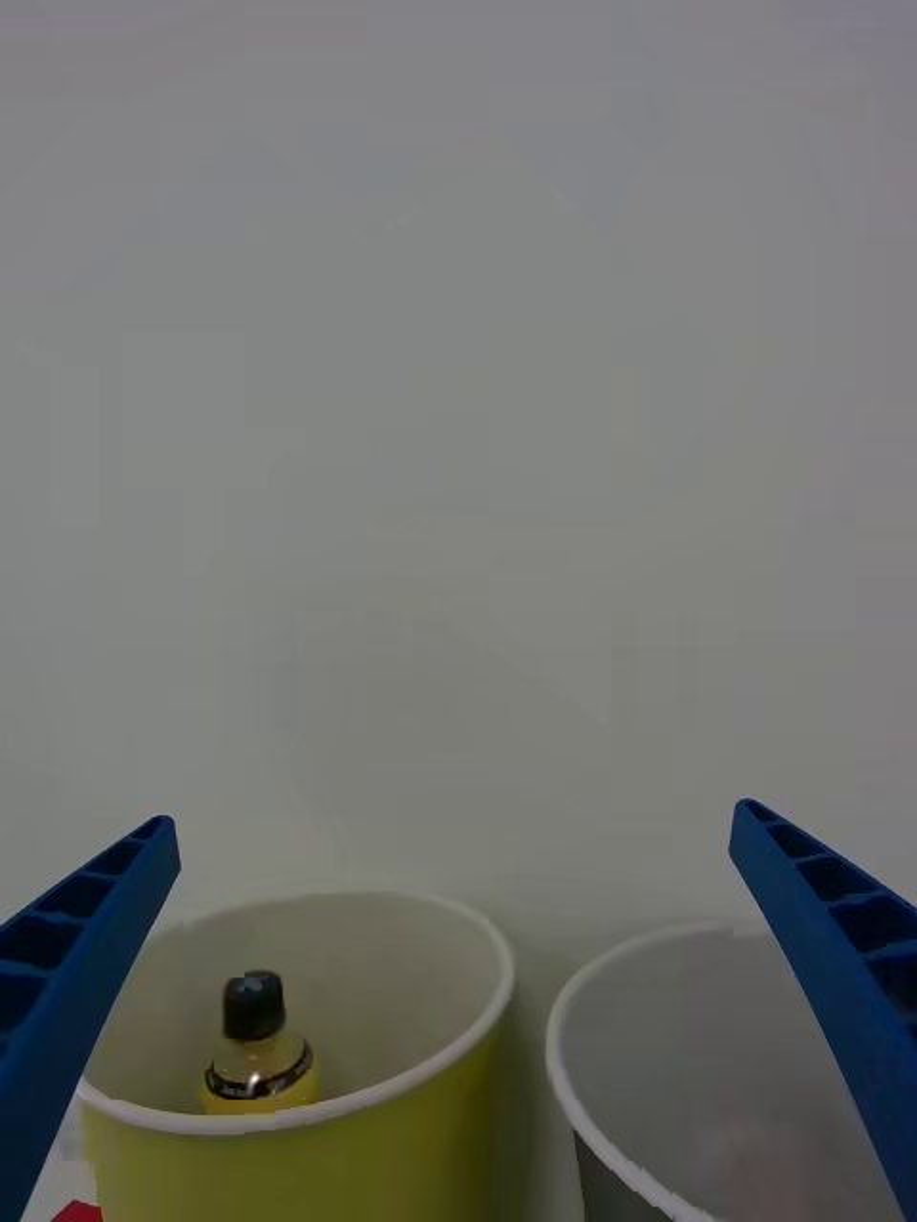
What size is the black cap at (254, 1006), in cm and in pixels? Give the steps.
True size ~ 2.7 cm
Endpoints: (224, 1006), (283, 1006)
Size in pixels = 283 - 224 = 59 px
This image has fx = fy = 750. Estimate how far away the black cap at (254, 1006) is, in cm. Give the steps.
Distance from the camera = focal length * true size / size in pixels = 750 * 2.7 / 59 = 34.3 cm
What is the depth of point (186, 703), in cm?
47.0
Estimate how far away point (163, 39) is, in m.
0.431
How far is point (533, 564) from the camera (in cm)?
39.0
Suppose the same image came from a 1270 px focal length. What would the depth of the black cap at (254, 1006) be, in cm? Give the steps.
Distance from the camera = focal length * true size / size in pixels = 1270 * 2.7 / 59 = 58.1 cm
